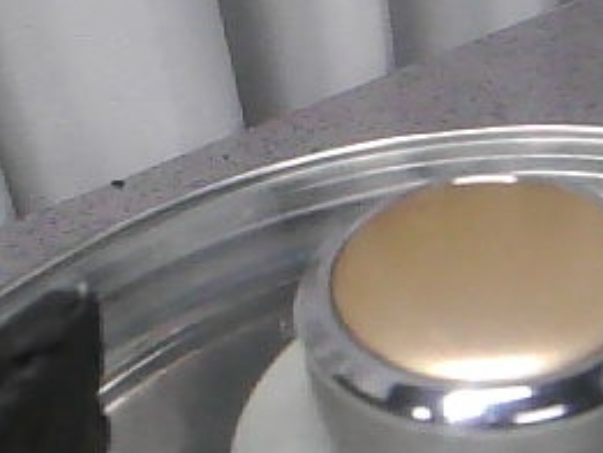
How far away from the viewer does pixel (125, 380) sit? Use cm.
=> 24.2 cm or so.
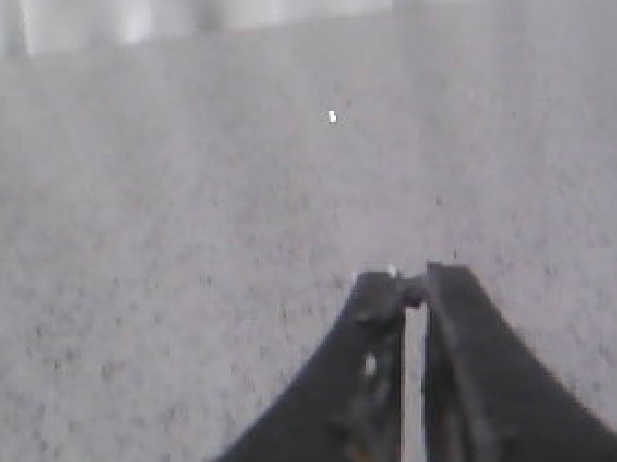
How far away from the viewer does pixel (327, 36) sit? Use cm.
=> 61.6 cm or so.
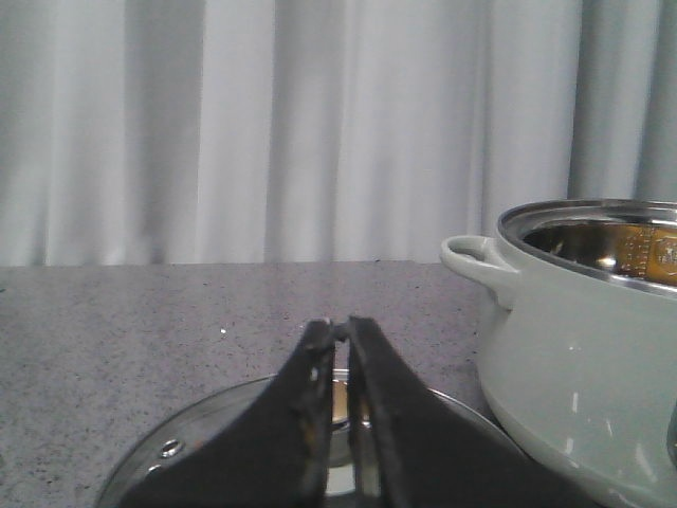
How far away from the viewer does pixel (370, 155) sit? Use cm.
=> 68.4 cm or so.
